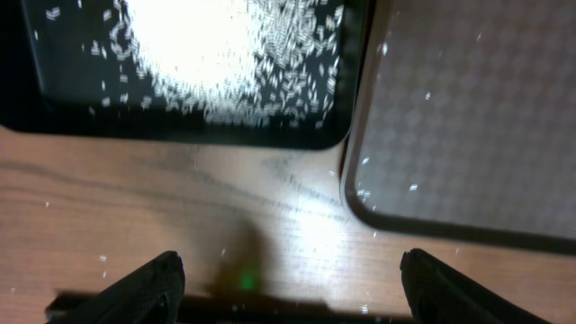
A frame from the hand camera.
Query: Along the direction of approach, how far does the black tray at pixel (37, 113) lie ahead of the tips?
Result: approximately 166 mm
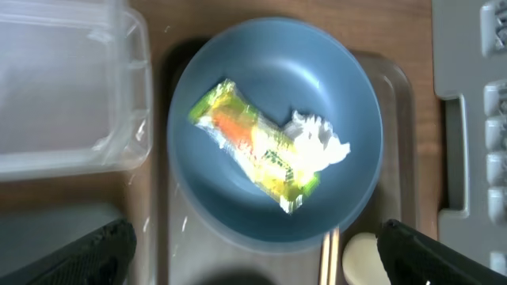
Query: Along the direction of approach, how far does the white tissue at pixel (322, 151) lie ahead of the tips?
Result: approximately 147 mm
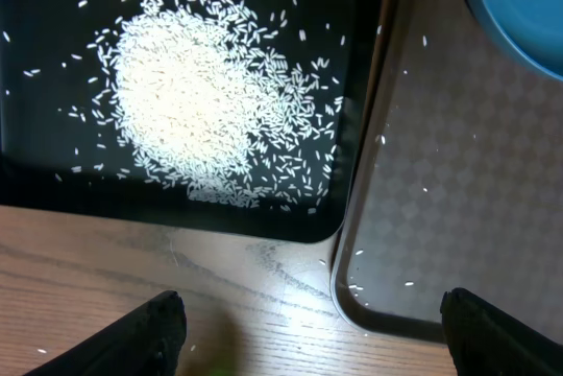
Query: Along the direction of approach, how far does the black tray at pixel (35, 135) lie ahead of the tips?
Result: approximately 170 mm
